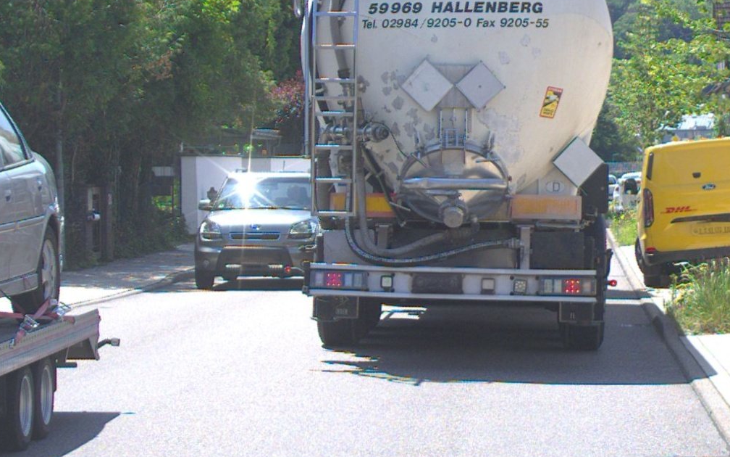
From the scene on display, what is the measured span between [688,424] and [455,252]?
14.1 ft

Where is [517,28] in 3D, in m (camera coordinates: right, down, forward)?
(1.17, -1.52, 19.05)

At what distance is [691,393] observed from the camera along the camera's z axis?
702 inches

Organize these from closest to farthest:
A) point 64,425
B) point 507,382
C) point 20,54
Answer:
point 64,425
point 507,382
point 20,54

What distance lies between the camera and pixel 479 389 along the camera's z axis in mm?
18061

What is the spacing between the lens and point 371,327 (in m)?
21.4

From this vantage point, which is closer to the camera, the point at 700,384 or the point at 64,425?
the point at 64,425

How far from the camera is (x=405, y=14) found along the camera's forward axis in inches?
755

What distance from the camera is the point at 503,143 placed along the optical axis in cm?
1909

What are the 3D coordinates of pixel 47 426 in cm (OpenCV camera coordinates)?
(-176, 109, 1381)

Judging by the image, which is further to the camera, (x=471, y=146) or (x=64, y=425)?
(x=471, y=146)

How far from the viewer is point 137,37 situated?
3542 cm

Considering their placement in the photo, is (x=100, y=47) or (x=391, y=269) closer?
(x=391, y=269)

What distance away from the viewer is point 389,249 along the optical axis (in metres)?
19.4

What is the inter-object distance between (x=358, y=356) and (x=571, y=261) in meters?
2.45

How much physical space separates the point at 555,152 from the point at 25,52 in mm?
16586

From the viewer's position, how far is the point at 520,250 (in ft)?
62.9

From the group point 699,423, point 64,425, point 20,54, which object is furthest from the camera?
point 20,54

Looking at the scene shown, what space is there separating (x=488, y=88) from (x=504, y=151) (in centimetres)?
53

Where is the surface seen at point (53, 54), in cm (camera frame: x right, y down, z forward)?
(-439, -243, 3502)

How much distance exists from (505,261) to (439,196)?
29.0 inches

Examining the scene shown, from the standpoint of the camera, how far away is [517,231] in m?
21.9

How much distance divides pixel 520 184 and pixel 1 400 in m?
6.47
